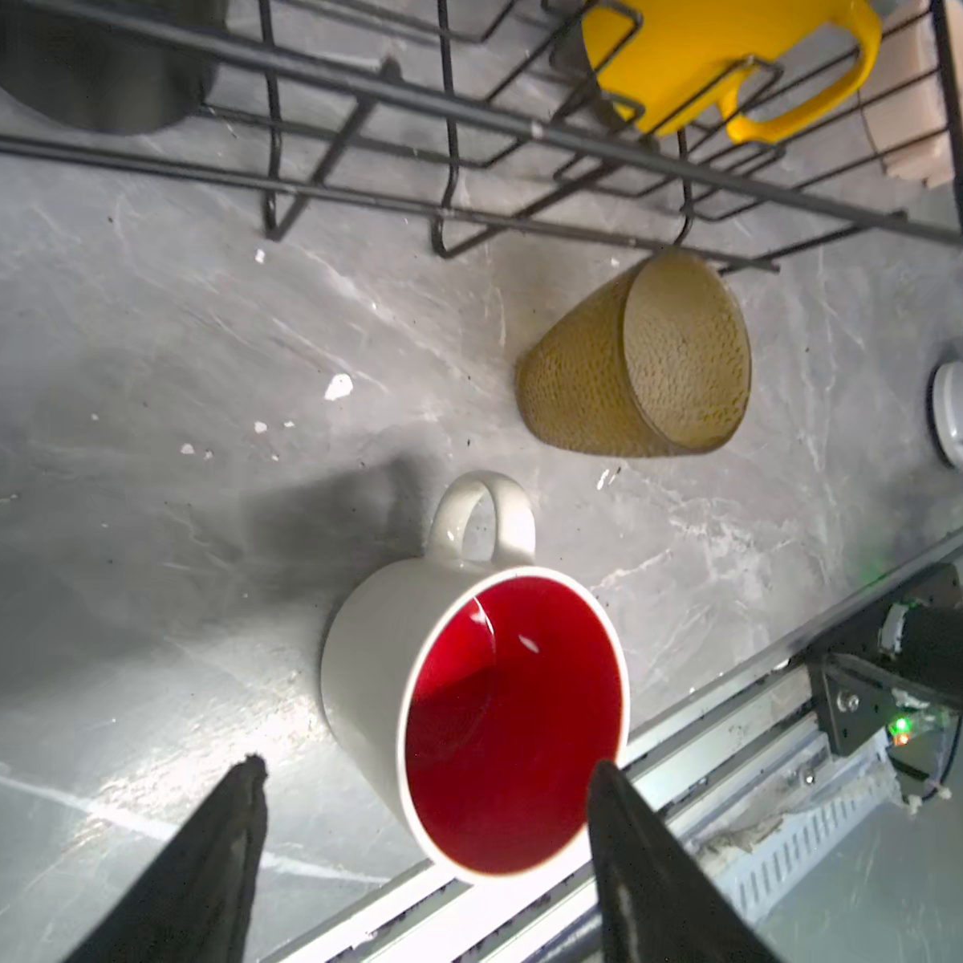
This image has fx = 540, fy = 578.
State the position of the amber tumbler relative to the fingertips of the gripper as x, y, z values in cm, with the camera axes being x right, y down, z forward.
=> (6.3, -9.1, 10.6)
